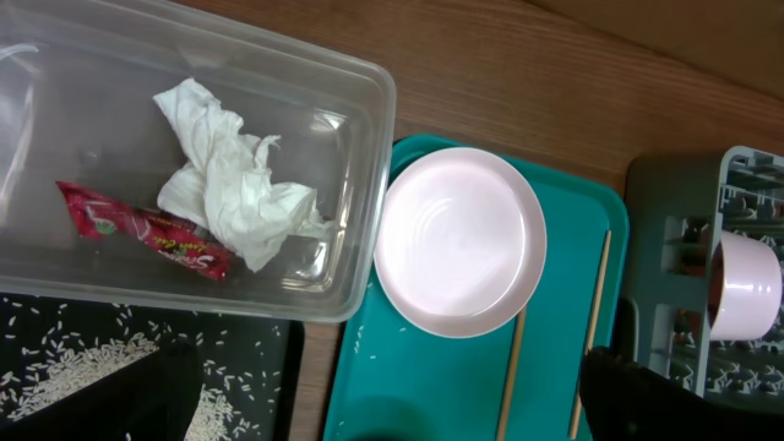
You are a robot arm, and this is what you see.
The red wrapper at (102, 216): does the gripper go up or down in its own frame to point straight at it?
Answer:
In the gripper's own frame, pointing straight at the red wrapper at (102, 216) requires the gripper to move down.
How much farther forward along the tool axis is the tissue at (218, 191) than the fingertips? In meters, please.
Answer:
0.21 meters from the fingertips.
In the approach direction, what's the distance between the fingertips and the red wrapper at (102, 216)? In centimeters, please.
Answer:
Something like 20 centimeters.
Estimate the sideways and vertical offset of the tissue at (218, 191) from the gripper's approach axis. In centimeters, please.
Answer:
The alignment correction needed for the tissue at (218, 191) in gripper coordinates is 13 centimeters left and 4 centimeters down.
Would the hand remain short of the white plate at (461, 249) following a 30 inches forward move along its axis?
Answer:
No
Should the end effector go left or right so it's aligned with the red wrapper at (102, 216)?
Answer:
Left!
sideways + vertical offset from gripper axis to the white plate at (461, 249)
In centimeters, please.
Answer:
The gripper should go 7 centimeters right and 13 centimeters down.
